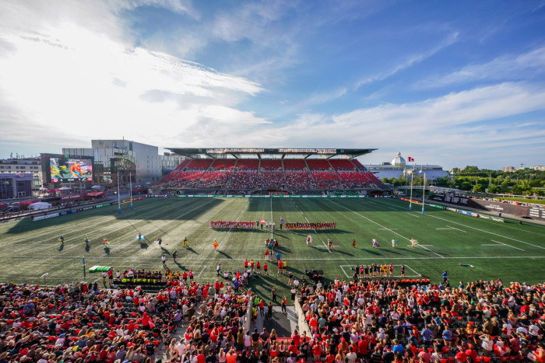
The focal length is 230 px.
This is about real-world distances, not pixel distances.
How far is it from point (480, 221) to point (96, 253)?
173 ft

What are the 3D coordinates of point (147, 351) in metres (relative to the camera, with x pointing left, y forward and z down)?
(4.79, 8.80, 6.53)

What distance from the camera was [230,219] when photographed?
3678cm

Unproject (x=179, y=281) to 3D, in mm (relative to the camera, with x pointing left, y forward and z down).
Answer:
(6656, 16422, 7185)

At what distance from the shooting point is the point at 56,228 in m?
31.4

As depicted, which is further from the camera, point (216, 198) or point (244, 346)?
point (216, 198)

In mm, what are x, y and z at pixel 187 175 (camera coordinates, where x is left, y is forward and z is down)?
(28946, 77938, -2115)

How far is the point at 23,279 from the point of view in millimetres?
17484

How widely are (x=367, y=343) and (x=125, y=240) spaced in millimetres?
27064

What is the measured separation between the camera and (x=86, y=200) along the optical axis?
55.8 metres

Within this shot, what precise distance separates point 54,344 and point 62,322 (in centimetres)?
205

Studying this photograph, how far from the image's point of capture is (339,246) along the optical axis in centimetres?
2481

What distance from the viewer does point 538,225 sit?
112ft

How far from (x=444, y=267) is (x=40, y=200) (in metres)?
68.1

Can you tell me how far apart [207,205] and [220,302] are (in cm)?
3960

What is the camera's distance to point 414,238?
27.5 m

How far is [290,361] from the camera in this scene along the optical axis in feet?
24.8

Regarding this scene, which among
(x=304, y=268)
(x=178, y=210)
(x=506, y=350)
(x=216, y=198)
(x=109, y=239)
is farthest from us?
(x=216, y=198)

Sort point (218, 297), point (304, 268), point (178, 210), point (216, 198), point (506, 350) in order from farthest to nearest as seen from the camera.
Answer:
point (216, 198)
point (178, 210)
point (304, 268)
point (218, 297)
point (506, 350)

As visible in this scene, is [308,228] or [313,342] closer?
[313,342]

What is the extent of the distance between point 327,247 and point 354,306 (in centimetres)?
1204

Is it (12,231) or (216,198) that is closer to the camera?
(12,231)

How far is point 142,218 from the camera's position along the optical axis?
37.4m
